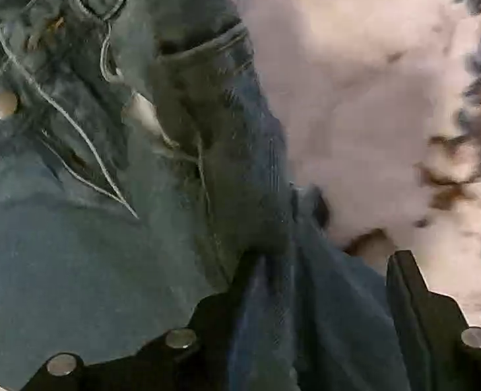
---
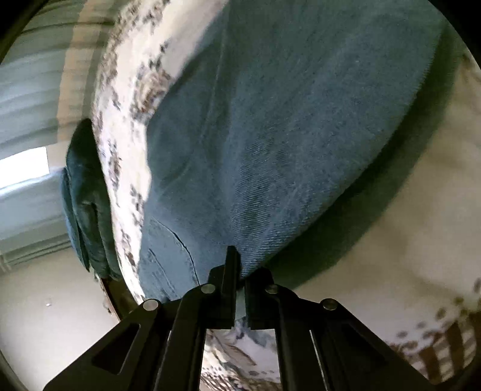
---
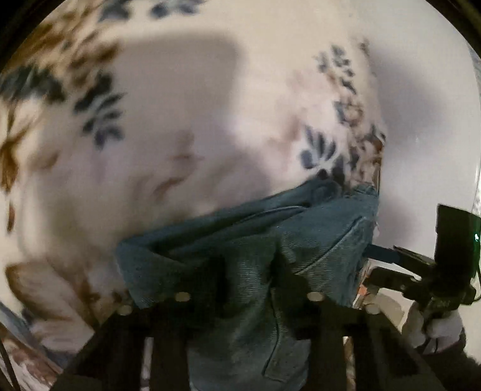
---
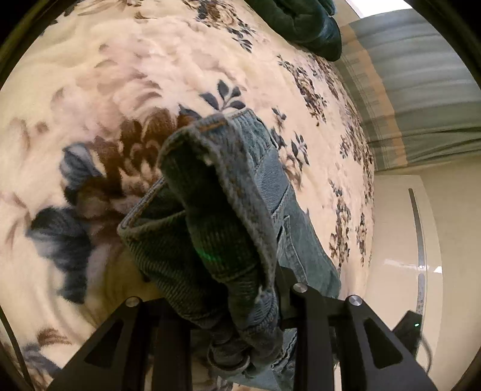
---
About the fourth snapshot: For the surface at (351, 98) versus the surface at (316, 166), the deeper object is the surface at (351, 98).
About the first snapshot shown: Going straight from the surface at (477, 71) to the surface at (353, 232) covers 0.180m.
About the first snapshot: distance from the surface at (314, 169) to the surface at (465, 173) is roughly 0.139m
